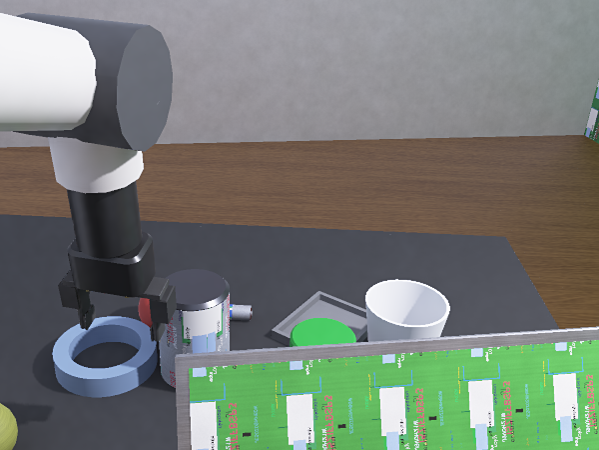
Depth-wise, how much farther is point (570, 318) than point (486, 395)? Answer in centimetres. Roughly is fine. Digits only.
180
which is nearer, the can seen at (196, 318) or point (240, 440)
point (240, 440)
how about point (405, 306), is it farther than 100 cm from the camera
Nope
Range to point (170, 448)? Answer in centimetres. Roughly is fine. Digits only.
61
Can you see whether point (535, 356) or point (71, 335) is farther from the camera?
point (71, 335)
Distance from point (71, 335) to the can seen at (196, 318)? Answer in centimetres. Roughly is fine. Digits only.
17
